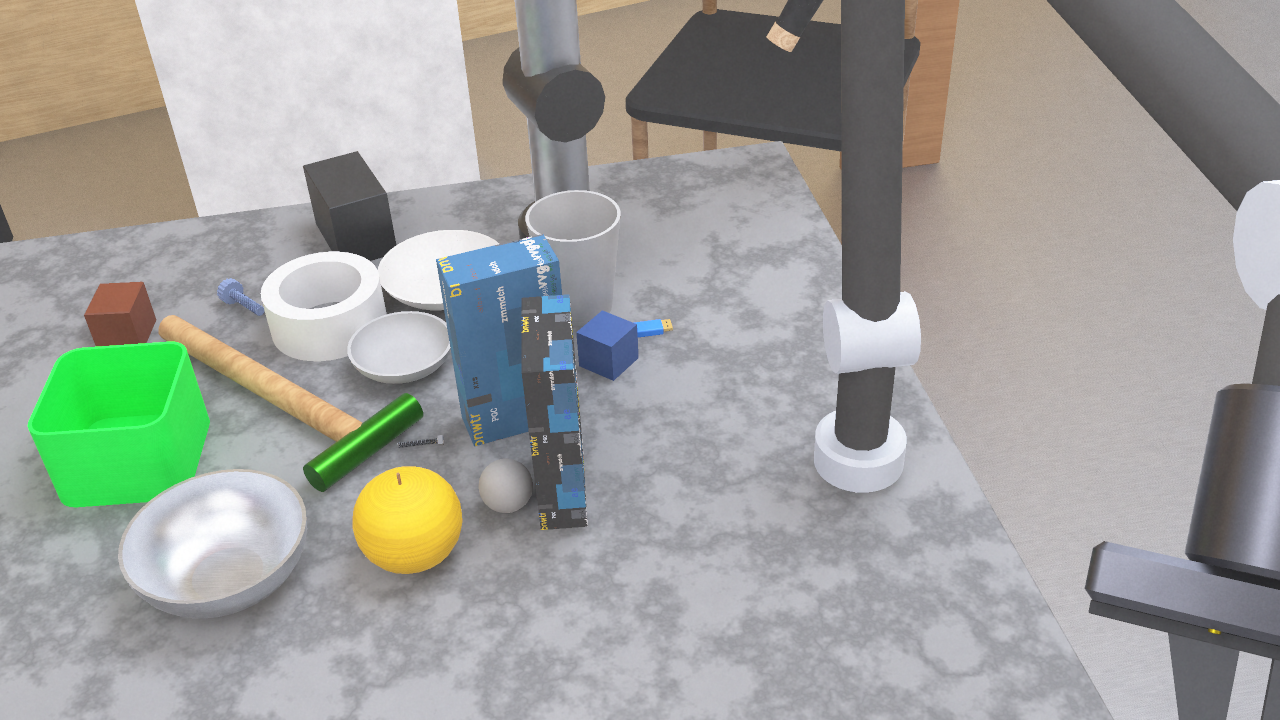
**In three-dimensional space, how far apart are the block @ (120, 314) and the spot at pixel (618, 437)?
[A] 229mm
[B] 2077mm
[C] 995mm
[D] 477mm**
[D]

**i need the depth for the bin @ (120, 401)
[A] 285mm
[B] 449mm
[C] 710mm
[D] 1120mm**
[D]

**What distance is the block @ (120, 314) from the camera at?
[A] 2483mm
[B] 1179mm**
[B]

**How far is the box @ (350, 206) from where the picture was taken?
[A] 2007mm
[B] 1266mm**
[B]

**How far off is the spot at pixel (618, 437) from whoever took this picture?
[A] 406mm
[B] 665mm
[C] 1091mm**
[C]

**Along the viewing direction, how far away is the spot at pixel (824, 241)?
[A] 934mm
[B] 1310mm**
[B]

